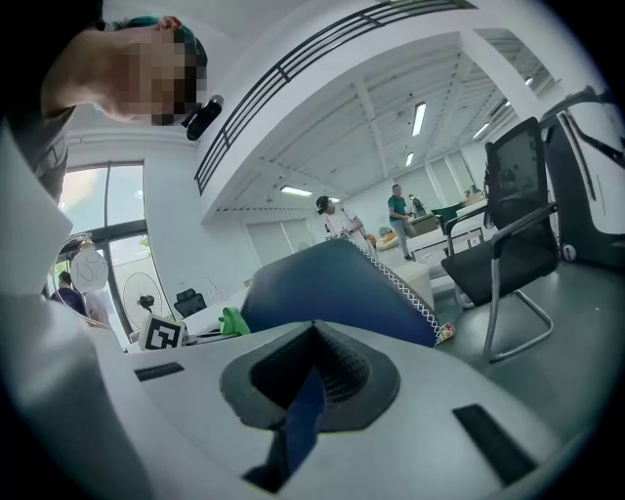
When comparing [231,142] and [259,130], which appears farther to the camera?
[231,142]

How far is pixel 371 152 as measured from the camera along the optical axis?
3.476 meters

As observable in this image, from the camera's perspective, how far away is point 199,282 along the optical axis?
105.19 inches

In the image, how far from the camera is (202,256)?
2.890m

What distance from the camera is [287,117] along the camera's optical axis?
1.413 meters

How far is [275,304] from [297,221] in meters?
6.100

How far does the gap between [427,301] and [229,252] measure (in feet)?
12.875

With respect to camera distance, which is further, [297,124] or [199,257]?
[199,257]

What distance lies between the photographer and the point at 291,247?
5.510 metres

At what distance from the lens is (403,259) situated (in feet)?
10.284

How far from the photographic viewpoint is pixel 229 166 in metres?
2.019

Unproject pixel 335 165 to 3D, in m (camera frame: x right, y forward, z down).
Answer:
(0.580, 3.596, -2.226)

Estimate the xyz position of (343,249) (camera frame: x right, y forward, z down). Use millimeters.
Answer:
(61, 299, 0)

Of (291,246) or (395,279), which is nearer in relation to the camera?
(395,279)

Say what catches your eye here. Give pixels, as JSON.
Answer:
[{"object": "black cantilever chair", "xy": [519, 224]}]

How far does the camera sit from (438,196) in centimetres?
448.1

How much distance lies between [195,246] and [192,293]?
1.162 metres

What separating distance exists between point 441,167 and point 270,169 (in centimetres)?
611.4
